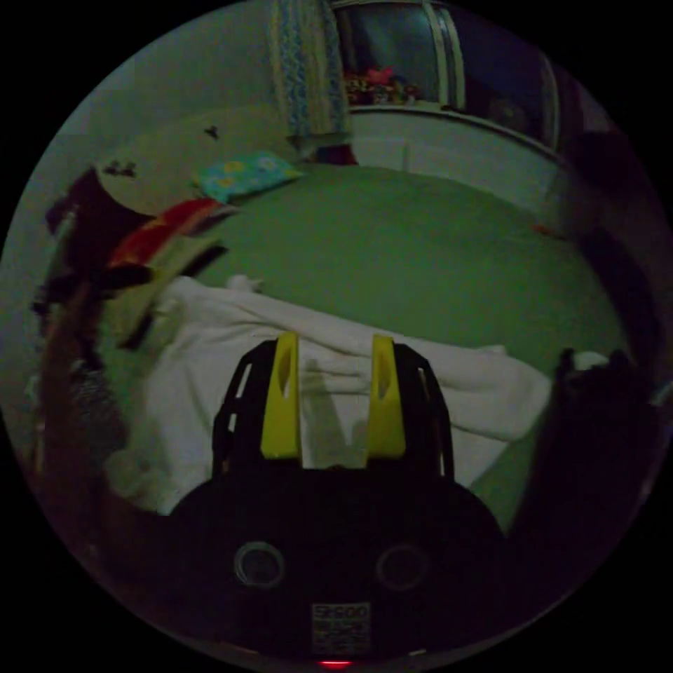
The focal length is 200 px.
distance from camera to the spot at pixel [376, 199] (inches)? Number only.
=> 19.9
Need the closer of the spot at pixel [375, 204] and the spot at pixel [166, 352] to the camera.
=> spot at pixel [166, 352]
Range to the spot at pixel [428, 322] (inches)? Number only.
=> 8.8
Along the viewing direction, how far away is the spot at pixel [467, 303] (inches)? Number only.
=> 9.3
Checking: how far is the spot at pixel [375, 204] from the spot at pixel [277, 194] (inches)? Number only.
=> 18.9
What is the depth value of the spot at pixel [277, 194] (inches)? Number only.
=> 26.5
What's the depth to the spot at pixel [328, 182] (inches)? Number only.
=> 28.1
